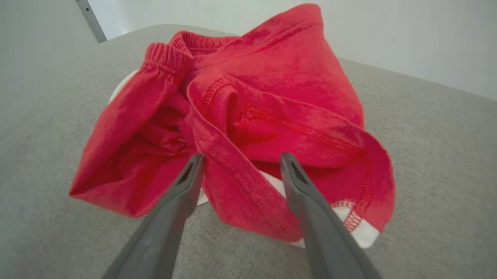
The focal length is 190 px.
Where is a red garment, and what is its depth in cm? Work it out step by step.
Location: (245, 98)
Endpoints: (84, 148), (362, 115)
Size in pixels = sqrt((362 - 84)^2 + (148 - 115)^2) = 280 px
Real size: about 18.4 cm
Distance = focal length * real size / size in pixels = 190 * 18.4 / 280 = 12.5 cm
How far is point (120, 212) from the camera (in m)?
0.131
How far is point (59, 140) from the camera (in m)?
0.201
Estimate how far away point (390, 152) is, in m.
0.155
